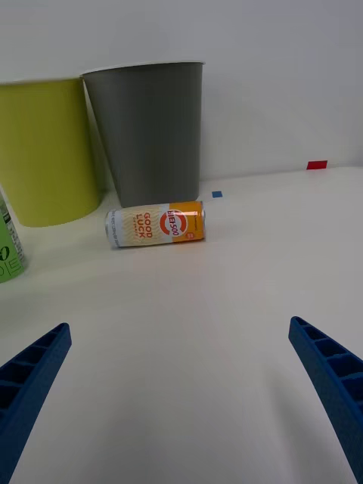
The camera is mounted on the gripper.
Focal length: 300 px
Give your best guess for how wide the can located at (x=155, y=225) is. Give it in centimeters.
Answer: 5.5cm.
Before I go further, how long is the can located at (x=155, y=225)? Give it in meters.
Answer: 0.132m.
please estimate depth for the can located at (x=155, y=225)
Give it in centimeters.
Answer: 39.2cm.
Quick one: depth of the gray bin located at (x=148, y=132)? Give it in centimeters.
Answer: 45.8cm.
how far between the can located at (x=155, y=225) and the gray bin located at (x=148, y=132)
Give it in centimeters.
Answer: 16.3cm.
